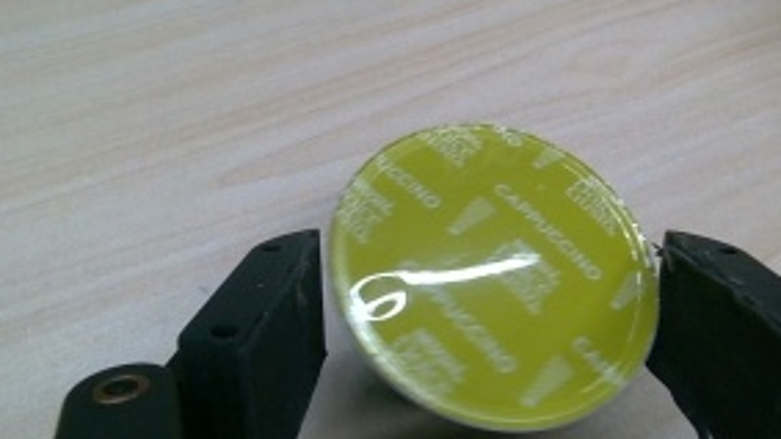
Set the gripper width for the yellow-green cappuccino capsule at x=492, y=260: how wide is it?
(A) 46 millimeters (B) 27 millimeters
(A) 46 millimeters
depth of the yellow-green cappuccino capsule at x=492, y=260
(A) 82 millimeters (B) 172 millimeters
(A) 82 millimeters
